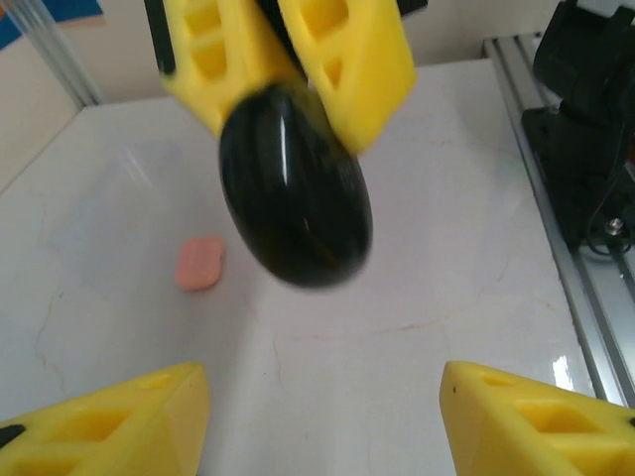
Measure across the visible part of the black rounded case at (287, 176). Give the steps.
True span ≈ 4.3 cm
Endpoints: (248, 97), (340, 281)
Apparent span = √((340 - 248)² + (281 - 97)²) = 206 px
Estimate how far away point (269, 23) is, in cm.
12.5
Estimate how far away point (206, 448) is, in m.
0.277
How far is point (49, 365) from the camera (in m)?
0.351
